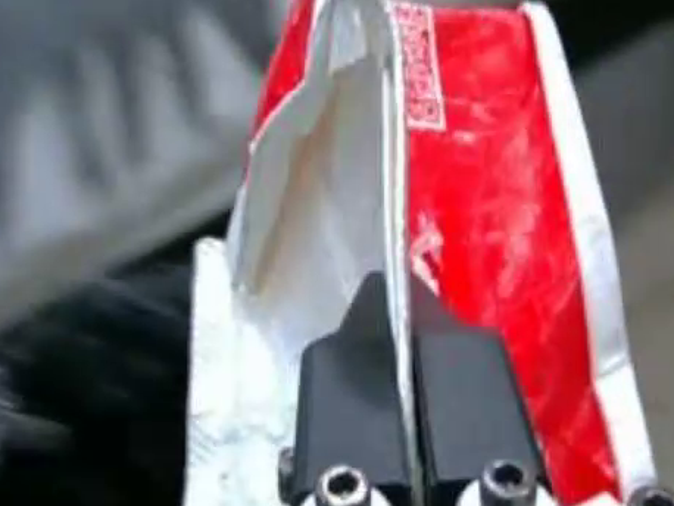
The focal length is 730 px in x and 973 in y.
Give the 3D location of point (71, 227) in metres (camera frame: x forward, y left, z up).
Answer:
(0.626, 0.229, 0.017)

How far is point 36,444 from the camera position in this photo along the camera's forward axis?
315 mm

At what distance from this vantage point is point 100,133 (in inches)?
24.64

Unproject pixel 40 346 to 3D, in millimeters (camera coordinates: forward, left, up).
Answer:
(329, 134, -32)

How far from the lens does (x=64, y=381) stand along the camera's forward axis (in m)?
0.324

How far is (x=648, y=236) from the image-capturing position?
1.026 m

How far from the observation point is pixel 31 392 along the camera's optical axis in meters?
0.323

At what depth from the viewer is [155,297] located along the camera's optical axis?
0.340 metres

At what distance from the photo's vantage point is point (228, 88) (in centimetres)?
67.0

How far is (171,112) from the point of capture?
65.1 cm

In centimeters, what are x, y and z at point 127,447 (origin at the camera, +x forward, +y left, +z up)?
(32.9, 9.5, -6.6)

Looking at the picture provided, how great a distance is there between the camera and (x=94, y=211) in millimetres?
635
